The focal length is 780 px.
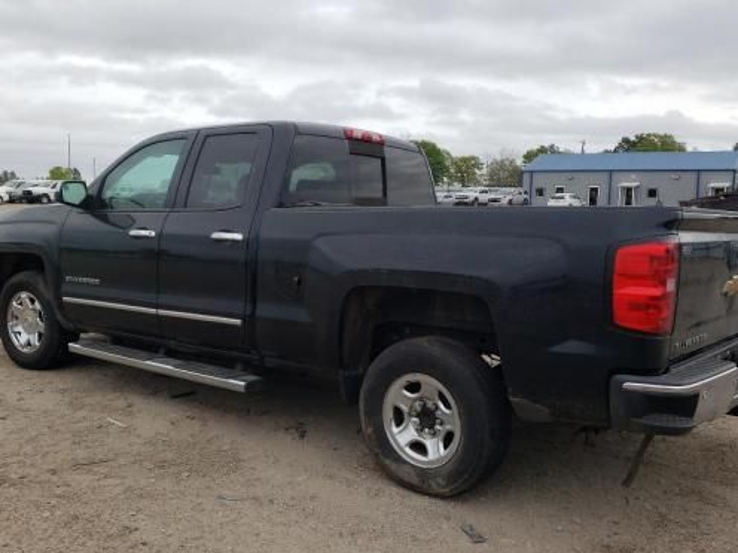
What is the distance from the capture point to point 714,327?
3.92 meters

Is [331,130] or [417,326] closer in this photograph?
[417,326]

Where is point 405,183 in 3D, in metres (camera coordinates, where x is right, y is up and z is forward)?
(0.27, 0.69, 5.87)

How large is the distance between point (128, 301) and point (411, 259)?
2470mm

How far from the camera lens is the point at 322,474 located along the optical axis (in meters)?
4.38

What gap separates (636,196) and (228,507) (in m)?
69.9

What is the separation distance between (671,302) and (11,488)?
340 centimetres

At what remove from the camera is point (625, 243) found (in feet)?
11.0

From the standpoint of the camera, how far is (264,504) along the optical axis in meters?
3.95

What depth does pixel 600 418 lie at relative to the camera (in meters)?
3.53

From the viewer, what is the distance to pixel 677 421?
3316 millimetres

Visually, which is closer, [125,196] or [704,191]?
[125,196]

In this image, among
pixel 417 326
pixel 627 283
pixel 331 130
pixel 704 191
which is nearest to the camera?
pixel 627 283

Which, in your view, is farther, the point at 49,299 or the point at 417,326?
the point at 49,299

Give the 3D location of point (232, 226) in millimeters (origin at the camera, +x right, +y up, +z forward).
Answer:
(-848, 310, 4865)

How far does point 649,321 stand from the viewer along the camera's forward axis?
3323 millimetres

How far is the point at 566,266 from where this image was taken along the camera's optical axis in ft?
11.5

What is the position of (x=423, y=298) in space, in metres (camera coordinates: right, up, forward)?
(0.29, -0.12, 4.19)

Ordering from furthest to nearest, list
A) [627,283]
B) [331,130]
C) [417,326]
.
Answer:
[331,130], [417,326], [627,283]

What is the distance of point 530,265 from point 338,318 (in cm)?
121

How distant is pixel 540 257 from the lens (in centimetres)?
359

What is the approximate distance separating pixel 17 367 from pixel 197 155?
276 centimetres

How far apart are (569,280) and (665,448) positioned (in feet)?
6.72
